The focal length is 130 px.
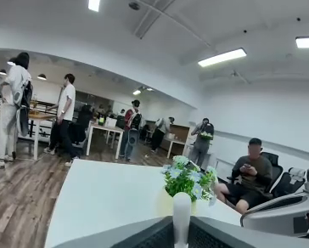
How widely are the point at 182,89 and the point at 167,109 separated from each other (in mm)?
1526

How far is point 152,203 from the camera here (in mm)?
374

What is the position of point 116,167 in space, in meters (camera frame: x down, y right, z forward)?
(0.215, -0.202, 0.628)

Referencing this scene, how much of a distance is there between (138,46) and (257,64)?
324.6cm

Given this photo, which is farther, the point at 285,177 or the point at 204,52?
the point at 204,52

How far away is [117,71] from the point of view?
3573 mm

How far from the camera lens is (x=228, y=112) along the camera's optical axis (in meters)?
3.506

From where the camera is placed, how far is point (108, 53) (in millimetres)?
3428

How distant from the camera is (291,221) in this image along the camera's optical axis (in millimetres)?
55

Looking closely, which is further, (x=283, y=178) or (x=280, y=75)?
(x=280, y=75)

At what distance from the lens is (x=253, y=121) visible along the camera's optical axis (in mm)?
2752

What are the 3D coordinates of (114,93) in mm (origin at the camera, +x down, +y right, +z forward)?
(-1330, -1704, 5576)

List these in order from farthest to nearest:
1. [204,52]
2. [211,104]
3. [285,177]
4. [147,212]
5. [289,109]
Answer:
1. [211,104]
2. [204,52]
3. [289,109]
4. [285,177]
5. [147,212]

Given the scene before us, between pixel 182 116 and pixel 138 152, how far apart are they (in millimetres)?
2411

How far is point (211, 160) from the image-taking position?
3597mm

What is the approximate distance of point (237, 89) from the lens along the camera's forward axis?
3.411 metres

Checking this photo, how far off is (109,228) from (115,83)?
5889 mm
